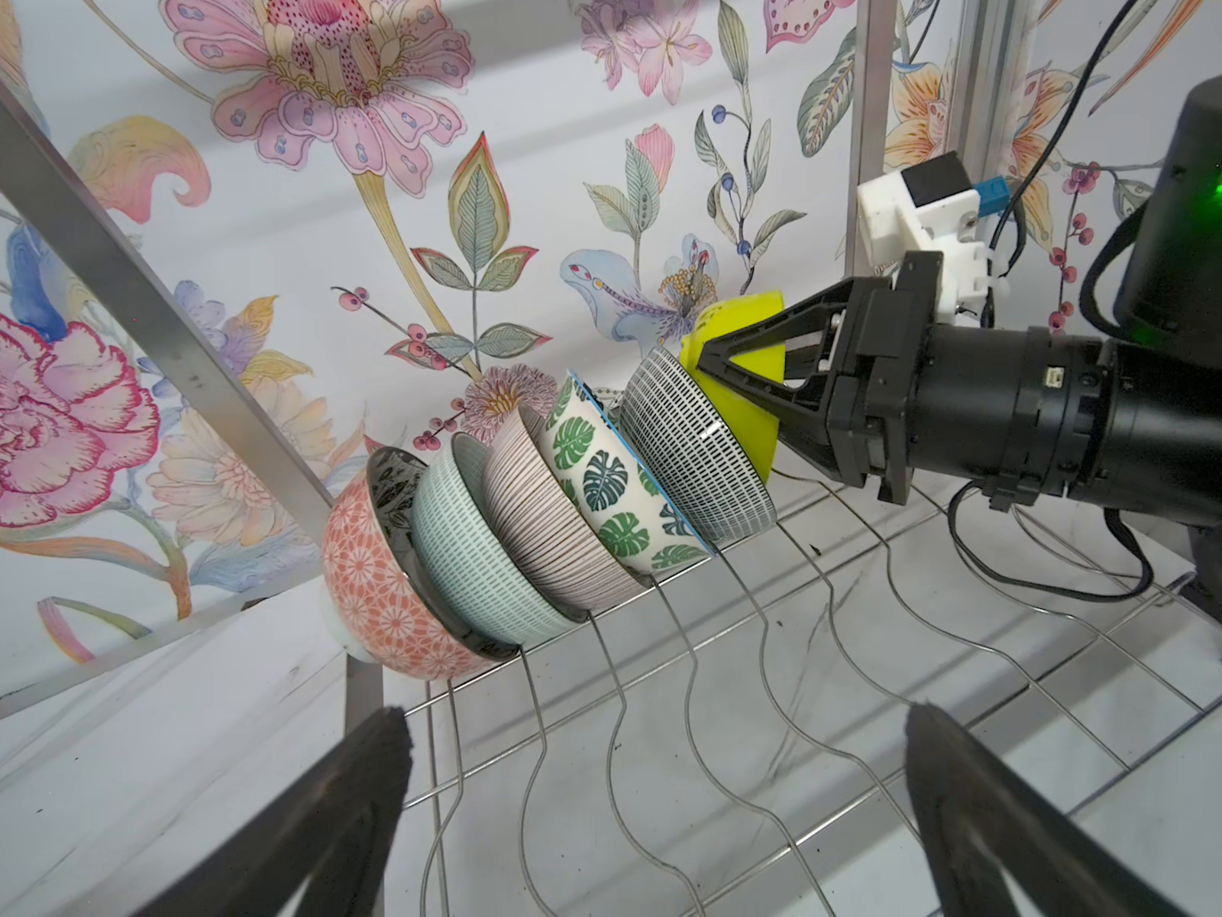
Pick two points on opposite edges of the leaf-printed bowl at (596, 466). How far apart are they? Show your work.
Physical size ≈ 9.2 cm
Edges: (553, 410), (673, 567)
Size in pixels = √((673 - 553)² + (567 - 410)²) = 198 px
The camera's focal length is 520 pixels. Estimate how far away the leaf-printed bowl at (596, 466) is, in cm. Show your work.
Distance from the camera = focal length × physical size / size in pixels = 520 × 9.2 / 198 = 24.2 cm
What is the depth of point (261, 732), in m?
0.306
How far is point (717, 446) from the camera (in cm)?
23.8
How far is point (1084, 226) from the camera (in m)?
0.434
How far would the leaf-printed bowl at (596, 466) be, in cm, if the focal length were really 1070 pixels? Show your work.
Distance from the camera = focal length × physical size / size in pixels = 1070 × 9.2 / 198 = 49.7 cm
